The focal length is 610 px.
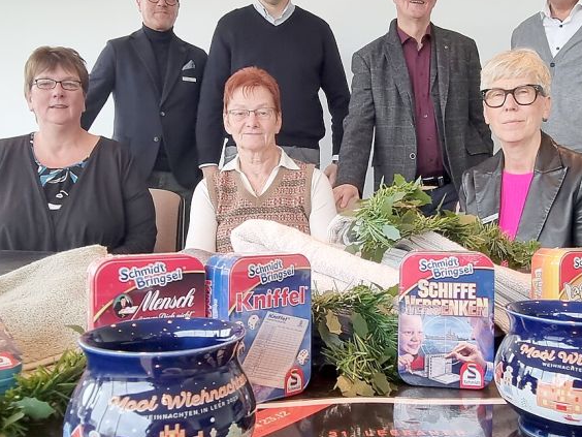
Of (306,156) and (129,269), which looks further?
(306,156)

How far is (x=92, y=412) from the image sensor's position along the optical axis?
17.6 inches

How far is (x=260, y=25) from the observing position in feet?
8.90

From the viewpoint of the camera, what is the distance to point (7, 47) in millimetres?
4535

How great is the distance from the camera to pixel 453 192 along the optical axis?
233cm

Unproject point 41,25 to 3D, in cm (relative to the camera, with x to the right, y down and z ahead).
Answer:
(-169, -132, 439)

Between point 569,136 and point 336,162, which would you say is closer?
point 569,136

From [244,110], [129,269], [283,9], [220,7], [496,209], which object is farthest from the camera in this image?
[220,7]

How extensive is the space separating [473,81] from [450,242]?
169cm

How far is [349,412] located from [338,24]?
318 centimetres

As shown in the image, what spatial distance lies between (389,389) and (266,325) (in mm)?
150

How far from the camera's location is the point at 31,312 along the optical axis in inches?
32.7

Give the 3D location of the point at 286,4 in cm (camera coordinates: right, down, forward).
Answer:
(-2, -95, 273)

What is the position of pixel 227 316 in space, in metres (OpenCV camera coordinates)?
(-0.06, 0.10, 0.64)

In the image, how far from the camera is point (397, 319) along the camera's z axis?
0.72 meters

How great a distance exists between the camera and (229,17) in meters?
2.75

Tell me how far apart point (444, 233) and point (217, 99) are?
76.8 inches

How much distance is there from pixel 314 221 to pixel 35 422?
1.34 m

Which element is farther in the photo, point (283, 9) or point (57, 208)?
point (283, 9)

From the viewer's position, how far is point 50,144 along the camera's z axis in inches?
82.8

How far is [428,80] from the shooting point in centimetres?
236

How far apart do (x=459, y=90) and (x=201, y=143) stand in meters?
1.12

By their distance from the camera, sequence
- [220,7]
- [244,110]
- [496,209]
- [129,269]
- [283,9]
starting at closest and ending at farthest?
[129,269]
[496,209]
[244,110]
[283,9]
[220,7]
